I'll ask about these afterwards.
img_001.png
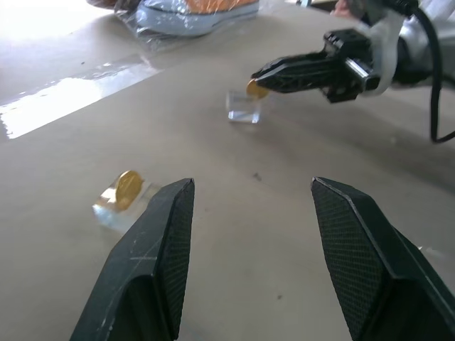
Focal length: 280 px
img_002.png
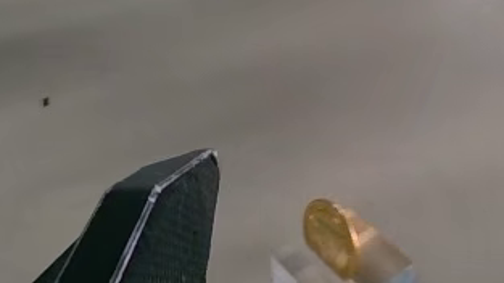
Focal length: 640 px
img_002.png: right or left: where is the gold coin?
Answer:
right
